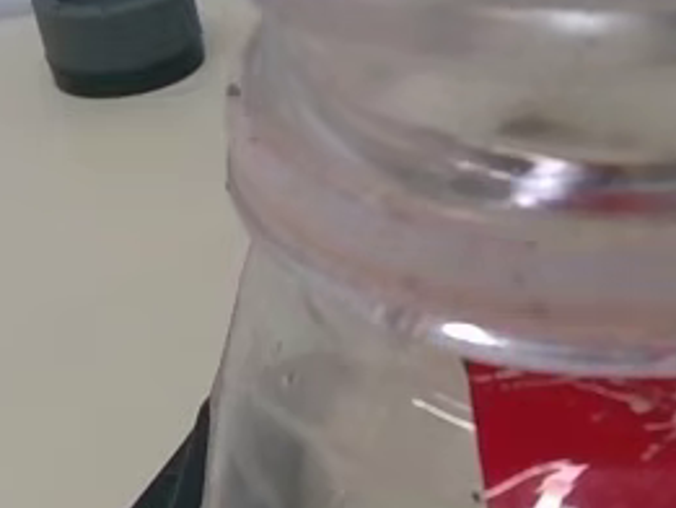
Prompt: What's the depth to pixel x=133, y=102 (m)? Answer in JSON.
Response: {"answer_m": 0.435}

Prompt: What's the length of the vector from pixel x=102, y=14 to pixel x=86, y=89 (m)? Answer in JSON.
Response: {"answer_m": 0.039}

Prompt: How far back from the lens is pixel x=86, y=89 (m)? Answer in JSON.
Response: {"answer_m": 0.439}

